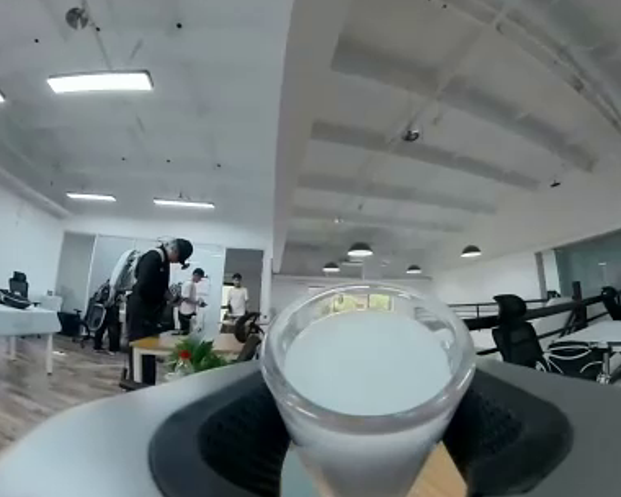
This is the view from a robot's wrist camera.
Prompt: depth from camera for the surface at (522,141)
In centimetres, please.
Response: 317.0 centimetres

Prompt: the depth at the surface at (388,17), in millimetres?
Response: 1823 millimetres

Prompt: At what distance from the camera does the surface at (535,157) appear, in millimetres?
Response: 3473 millimetres

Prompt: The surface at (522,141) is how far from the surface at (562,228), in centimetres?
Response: 311.8 centimetres

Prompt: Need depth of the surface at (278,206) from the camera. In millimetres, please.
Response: 2806 millimetres

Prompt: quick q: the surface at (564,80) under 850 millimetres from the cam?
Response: no

